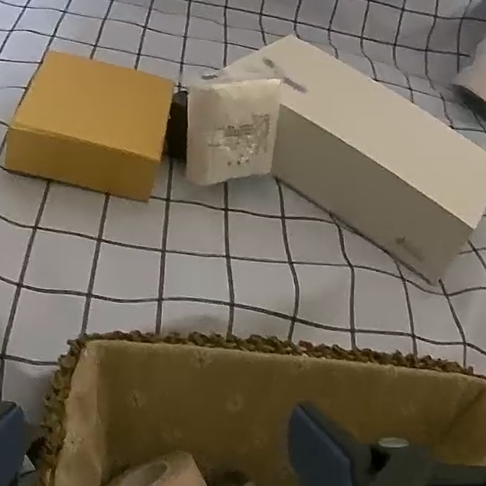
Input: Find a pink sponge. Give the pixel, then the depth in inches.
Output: This photo doesn't show any pink sponge.
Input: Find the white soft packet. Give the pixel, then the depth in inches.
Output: (230, 130), 12.0 inches
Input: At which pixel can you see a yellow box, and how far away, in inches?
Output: (90, 122), 12.1 inches
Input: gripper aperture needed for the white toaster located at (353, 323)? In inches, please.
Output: I can't tell, because I don't see any white toaster.
